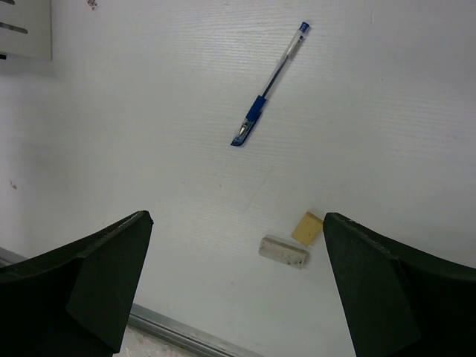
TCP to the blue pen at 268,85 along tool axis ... 20.0 cm
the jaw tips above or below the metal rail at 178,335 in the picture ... above
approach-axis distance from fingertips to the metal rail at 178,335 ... 2.5 cm
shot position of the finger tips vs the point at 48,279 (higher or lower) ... higher
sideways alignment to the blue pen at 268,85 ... right: 3.4 cm
